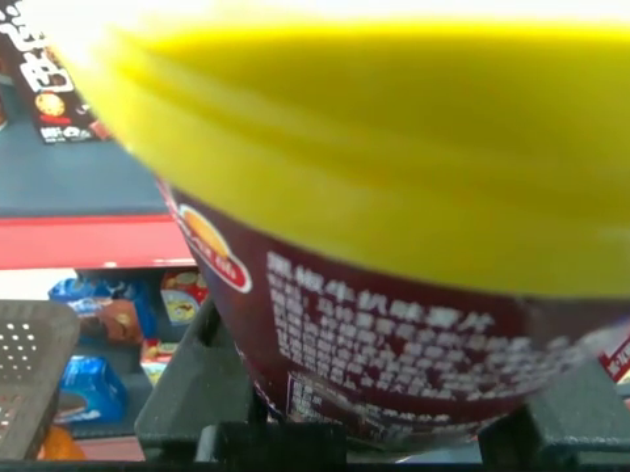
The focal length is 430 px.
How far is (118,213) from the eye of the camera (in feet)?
1.075

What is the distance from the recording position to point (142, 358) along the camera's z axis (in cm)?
59.8

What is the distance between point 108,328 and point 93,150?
348 mm

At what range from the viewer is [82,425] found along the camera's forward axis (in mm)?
598

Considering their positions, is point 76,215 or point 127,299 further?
point 127,299

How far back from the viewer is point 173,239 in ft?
1.091

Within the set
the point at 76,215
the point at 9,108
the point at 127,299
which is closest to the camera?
the point at 76,215

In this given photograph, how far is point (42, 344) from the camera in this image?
1.062 ft

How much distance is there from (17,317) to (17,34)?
0.202 meters

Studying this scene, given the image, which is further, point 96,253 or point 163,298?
point 163,298

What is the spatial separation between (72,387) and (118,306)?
4.56 inches

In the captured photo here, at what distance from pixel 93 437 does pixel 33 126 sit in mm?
439

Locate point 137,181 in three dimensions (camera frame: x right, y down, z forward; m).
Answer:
(-0.140, -0.043, 0.354)

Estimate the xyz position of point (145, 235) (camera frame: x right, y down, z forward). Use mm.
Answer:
(-125, 0, 329)

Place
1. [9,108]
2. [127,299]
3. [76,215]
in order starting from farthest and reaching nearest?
[127,299]
[9,108]
[76,215]

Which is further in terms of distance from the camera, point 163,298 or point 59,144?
point 163,298

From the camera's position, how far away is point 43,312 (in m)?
0.318

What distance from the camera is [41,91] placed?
35.1 cm

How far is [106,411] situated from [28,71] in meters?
0.447

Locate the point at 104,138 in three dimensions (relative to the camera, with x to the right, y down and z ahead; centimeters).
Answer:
(-18.2, -8.4, 38.8)

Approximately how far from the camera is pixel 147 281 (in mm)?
673

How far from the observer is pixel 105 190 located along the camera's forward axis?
1.130 ft

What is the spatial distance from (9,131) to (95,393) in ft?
1.148
